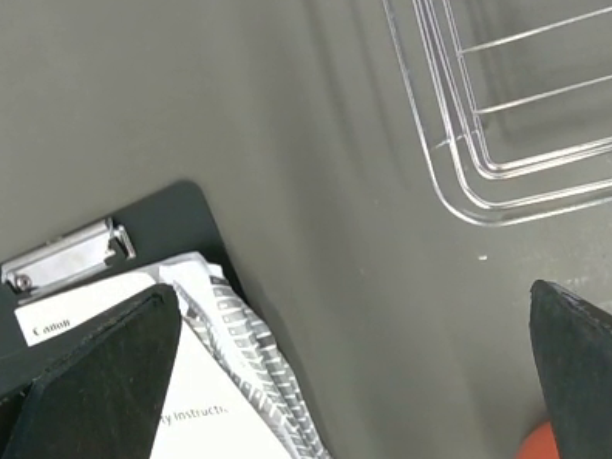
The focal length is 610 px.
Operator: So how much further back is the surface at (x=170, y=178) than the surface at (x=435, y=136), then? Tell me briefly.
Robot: That's about 0.052 meters.
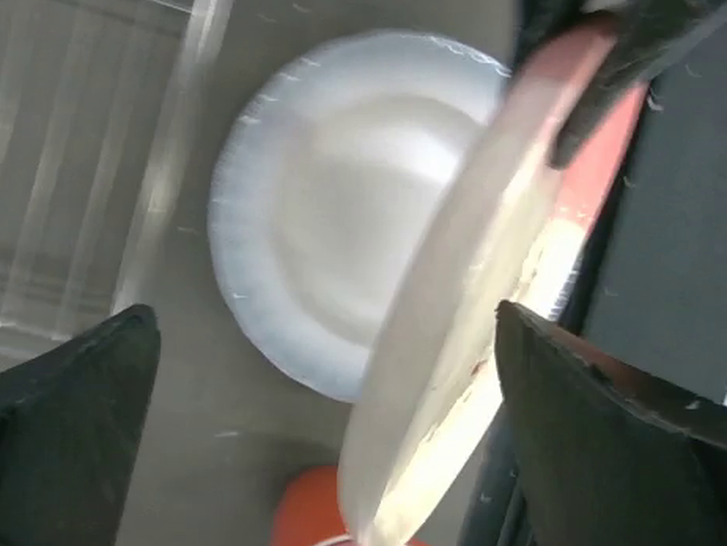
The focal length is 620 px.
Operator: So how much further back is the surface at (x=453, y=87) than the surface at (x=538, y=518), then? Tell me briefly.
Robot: That's about 0.222 meters.
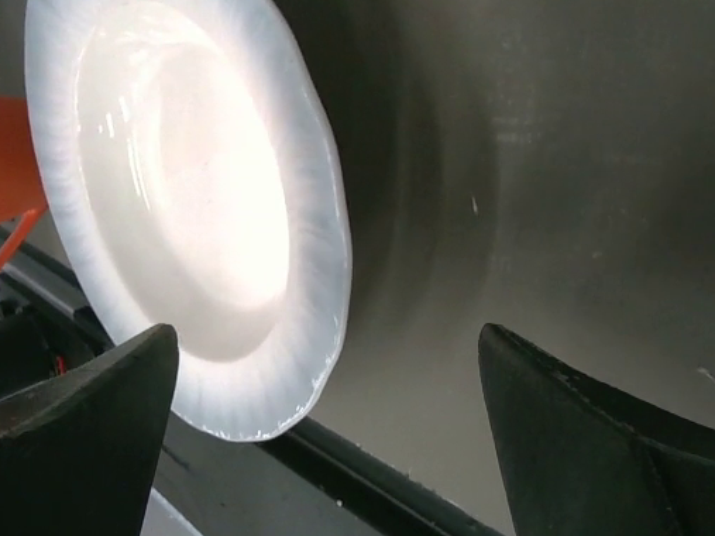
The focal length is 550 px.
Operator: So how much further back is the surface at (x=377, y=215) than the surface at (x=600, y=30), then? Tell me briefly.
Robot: That's about 0.064 meters.
